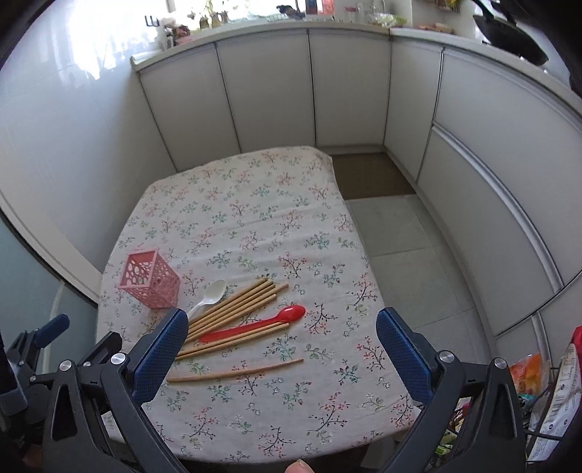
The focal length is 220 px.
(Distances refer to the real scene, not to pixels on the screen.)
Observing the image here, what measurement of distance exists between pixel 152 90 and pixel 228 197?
819mm

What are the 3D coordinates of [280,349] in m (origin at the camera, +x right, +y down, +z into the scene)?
(-0.006, 0.165, 0.331)

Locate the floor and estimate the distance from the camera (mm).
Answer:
(400,233), 838 mm

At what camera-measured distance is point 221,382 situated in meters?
0.30

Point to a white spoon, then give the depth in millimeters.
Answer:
(210, 294), 391 millimeters

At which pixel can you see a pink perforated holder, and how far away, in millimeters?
[150, 284], 310 millimeters

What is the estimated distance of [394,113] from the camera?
88.7cm

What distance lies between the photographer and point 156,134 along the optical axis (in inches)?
36.00

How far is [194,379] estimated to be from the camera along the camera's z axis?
302 mm

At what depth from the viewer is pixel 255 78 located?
0.80 meters

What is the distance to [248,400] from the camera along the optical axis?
0.927 ft

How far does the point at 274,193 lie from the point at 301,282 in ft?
0.86

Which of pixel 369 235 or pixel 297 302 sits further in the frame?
pixel 369 235

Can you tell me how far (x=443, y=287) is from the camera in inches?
26.19

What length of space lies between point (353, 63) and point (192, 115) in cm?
82.3

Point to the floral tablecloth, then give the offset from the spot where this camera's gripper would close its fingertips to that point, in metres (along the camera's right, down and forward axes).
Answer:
(254, 218), offset (-0.070, -0.101, 0.385)

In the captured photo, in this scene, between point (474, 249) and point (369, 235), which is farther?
point (369, 235)

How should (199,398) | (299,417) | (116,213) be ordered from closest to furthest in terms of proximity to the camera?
(299,417) → (199,398) → (116,213)

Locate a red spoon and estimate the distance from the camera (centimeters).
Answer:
[254,324], 35.8 centimeters

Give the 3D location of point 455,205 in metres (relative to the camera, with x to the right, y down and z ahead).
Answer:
(0.626, -0.147, 0.628)

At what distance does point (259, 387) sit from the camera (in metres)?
0.29

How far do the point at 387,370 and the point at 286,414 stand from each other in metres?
0.17
